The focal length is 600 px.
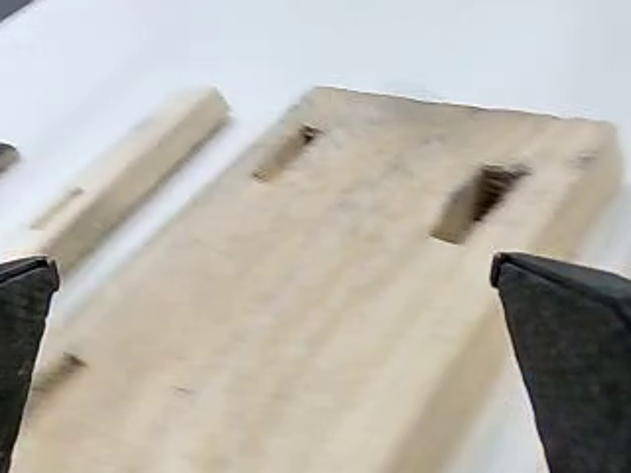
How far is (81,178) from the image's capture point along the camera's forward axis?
307mm

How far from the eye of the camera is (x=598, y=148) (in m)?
0.202

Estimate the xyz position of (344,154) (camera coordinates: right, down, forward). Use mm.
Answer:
(11, -33, 243)

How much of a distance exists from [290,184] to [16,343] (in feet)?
0.537

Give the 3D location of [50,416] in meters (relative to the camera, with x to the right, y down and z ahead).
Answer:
(-0.086, 0.059, 0.190)

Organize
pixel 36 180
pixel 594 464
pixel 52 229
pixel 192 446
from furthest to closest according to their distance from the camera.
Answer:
pixel 36 180, pixel 52 229, pixel 192 446, pixel 594 464

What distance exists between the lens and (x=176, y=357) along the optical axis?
19.2 cm

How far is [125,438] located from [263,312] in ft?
0.185

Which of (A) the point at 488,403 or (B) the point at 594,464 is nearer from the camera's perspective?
(B) the point at 594,464

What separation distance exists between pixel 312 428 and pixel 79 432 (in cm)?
7.6

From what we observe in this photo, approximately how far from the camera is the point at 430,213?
0.203 m

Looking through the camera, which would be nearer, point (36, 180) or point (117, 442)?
point (117, 442)

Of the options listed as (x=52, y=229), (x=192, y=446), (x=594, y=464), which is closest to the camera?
(x=594, y=464)

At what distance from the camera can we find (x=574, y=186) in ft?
0.635

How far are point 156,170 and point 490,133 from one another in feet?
0.567

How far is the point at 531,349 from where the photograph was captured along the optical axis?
0.090 meters

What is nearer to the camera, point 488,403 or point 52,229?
point 488,403

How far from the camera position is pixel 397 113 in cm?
25.2

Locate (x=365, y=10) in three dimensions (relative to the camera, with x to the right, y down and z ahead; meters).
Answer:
(0.032, -0.148, 0.396)

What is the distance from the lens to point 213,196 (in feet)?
0.823

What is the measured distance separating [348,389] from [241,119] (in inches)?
8.63

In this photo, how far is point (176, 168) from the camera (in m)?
0.327

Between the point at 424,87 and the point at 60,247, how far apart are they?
197 mm
